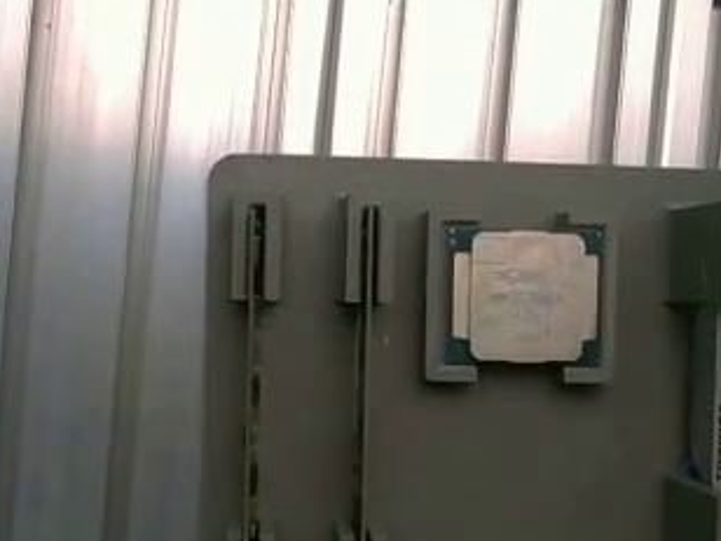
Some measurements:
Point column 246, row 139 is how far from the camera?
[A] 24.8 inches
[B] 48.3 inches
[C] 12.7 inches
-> [C] 12.7 inches
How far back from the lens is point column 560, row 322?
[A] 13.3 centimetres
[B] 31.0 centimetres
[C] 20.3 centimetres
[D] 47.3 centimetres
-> [B] 31.0 centimetres
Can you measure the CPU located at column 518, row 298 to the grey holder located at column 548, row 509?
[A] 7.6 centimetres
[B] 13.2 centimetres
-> [A] 7.6 centimetres
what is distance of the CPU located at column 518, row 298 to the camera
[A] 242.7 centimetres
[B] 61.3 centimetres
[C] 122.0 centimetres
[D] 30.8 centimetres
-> [D] 30.8 centimetres
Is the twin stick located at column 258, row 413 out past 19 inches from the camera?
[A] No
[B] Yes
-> [A] No
